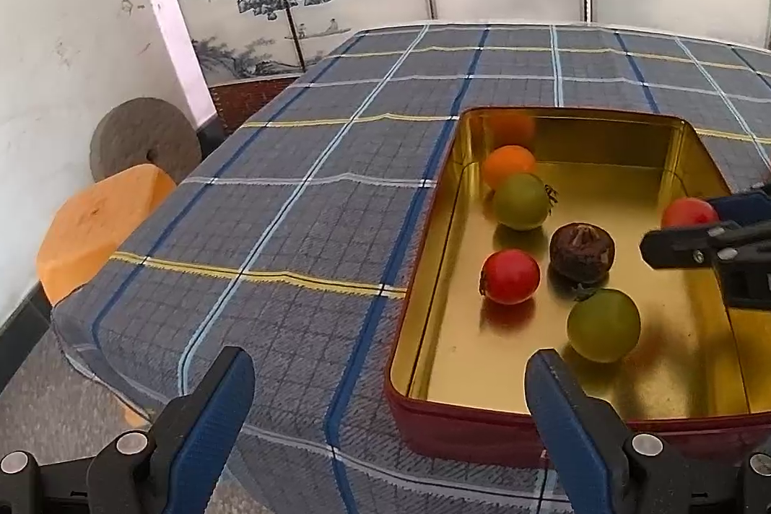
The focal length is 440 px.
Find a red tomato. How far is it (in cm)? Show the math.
Position in the image: (512, 275)
Edges: (482, 268), (538, 285)
Apparent span = sqrt((538 - 482)^2 + (285 - 268)^2) = 59 px
Physical span ≈ 3.1 cm
Distance = focal length * physical span / apparent span = 440 * 3.1 / 59 = 23.1 cm
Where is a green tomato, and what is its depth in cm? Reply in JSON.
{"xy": [603, 327], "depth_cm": 18.0}
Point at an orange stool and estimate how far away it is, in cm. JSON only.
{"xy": [94, 223], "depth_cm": 70.8}
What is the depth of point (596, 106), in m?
0.391
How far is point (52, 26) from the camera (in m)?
1.036
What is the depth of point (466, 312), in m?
0.237
